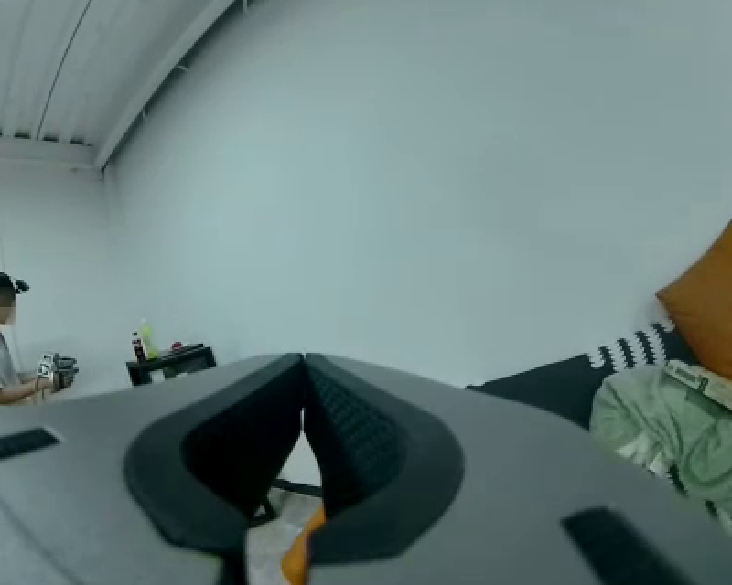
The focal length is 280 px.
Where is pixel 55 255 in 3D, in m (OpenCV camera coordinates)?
(-2.197, -0.120, 1.240)

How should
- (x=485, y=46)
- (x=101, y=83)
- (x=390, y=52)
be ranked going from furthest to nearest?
(x=101, y=83)
(x=390, y=52)
(x=485, y=46)

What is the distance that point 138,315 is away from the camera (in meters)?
1.804

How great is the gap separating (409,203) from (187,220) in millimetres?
1269

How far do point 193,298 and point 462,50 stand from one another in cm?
182.1

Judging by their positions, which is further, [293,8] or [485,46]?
[293,8]

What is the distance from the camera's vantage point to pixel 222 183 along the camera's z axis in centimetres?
121.4

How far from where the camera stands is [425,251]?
38.18 inches

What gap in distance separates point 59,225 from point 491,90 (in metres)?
2.775

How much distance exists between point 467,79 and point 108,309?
8.562ft

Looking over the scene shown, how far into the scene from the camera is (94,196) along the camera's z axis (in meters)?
1.516

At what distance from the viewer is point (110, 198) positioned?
1.623 meters

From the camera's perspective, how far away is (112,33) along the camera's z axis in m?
0.697

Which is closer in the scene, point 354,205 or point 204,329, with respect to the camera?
point 354,205

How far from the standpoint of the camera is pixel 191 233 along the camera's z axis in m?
1.371

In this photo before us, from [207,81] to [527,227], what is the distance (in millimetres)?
1751

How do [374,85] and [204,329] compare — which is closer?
[374,85]

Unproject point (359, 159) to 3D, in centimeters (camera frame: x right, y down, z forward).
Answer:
(-1.2, -49.5, 96.3)

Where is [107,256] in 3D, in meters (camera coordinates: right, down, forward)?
(-2.025, -0.170, 1.608)

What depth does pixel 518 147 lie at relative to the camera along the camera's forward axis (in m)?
0.782

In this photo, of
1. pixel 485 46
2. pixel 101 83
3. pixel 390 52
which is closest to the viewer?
pixel 485 46

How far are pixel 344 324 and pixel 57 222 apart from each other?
7.384ft

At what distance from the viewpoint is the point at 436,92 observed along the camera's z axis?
2.659 ft
